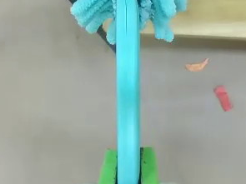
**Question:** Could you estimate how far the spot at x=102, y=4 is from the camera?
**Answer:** 0.13 meters

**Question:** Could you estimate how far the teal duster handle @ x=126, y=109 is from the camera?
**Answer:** 0.12 meters

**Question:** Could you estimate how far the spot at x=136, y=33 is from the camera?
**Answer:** 0.12 meters

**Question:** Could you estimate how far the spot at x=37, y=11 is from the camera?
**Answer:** 0.57 meters

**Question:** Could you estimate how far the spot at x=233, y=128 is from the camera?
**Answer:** 0.51 meters

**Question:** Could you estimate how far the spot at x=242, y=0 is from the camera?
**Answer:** 0.36 meters

